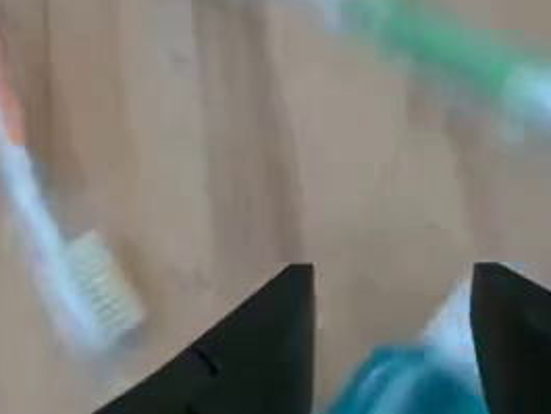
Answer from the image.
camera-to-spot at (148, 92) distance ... 20.2 centimetres
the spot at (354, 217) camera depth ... 17.3 centimetres
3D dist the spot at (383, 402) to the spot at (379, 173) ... 5.7 centimetres
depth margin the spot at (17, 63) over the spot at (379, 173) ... 4.9 centimetres
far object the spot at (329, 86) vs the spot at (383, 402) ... The spot at (329, 86)
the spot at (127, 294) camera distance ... 19.0 centimetres
